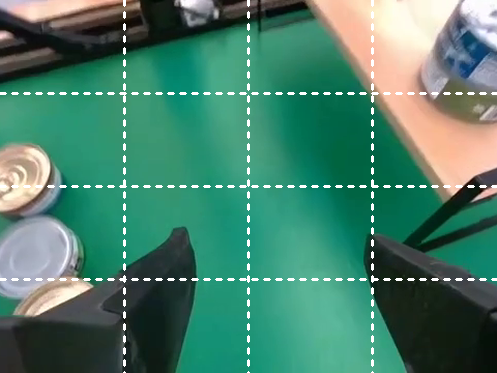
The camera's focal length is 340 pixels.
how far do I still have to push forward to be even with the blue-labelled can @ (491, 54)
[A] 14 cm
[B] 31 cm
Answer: [A]
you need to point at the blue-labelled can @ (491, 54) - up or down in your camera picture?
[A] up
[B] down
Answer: [A]
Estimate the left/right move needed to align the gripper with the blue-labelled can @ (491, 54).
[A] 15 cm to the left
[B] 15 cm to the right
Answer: [B]
